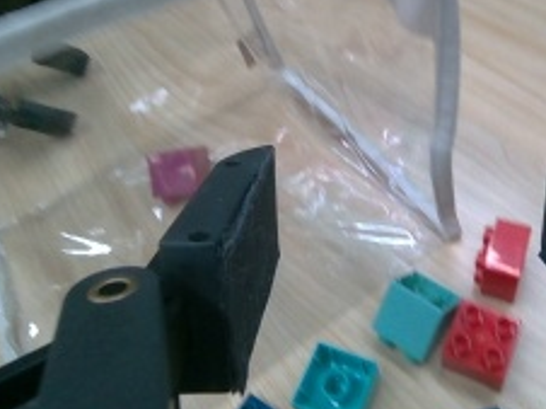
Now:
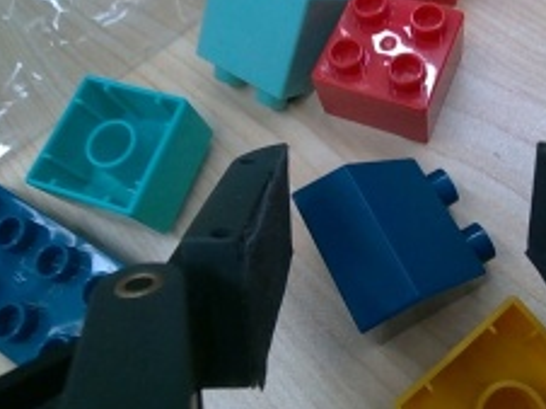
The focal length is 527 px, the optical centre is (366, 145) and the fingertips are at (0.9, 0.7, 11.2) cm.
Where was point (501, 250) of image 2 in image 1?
out of view
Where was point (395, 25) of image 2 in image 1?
[486, 329]
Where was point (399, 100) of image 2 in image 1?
[489, 372]
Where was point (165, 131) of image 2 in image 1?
[365, 381]
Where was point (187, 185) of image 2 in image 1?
out of view
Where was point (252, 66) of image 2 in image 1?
[403, 338]
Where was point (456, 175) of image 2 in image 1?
out of view
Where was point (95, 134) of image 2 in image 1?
[325, 378]
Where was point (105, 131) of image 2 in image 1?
[330, 377]
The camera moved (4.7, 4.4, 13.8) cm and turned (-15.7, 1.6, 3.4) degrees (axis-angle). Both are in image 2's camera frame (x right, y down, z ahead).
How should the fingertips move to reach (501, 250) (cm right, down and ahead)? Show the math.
Same point in image 1: out of view, so can't triangulate
Estimated depth ≈ 12.9 cm
Right of the camera = (x - centre x) * depth / focal length = (501 - 366) * 12.9 / 527 = 3.3 cm
Down from the camera = (y - centre y) * depth / focal length = (250 - 145) * 12.9 / 527 = 2.6 cm
Offset = (right, down, depth) - fingertips = (3.3, 2.6, 12.9) - (0.9, 0.7, 11.2) = (2.4, 1.9, 1.7) cm
Would the fingertips close on that exact spot? no
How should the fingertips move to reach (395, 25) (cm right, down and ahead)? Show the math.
Same point in image 1: (486, 329)
Lens distortion: small
Corrected for the turn = (486, 329) rotated by (15.7, -1.6, -3.4) degrees = (471, 171)
Parallax in y = 171 - 25 = 146 px
Pixels from centre = 171 - 145 = 26 px
Depth = (focal length * move down - pixels from centre * move ahead) / parallax = (527 * 4.4 - 26 * 13.8) / 146 = (2318.8 - 358.8) / 146 = 1960 / 146 = 13.4 cm
Right of the camera = (x - centre x) * depth / focal length = (395 - 366) * 13.4 / 527 = 0.7 cm
Down from the camera = (y - centre y) * depth / focal length = (25 - 145) * 13.4 / 527 = -3.1 cm
Offset = (right, down, depth) - fingertips = (0.7, -3.1, 13.4) - (0.9, 0.7, 11.2) = (-0.2, -3.8, 2.2) cm
Would the fingertips close on that exact spot? no
